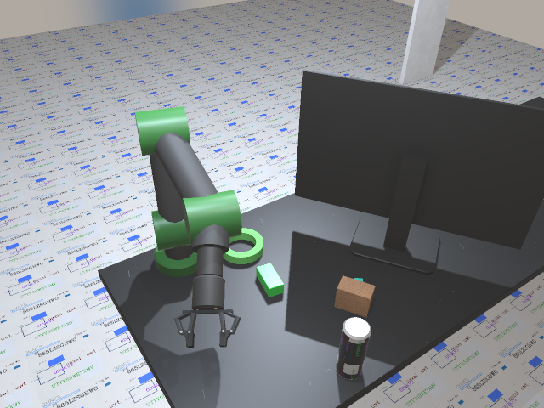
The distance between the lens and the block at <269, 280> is 1.140 meters.
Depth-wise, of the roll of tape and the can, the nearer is the can.
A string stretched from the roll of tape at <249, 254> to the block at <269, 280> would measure 0.106 meters.
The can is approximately 0.052 meters in width.
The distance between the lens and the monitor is 1.104 meters.
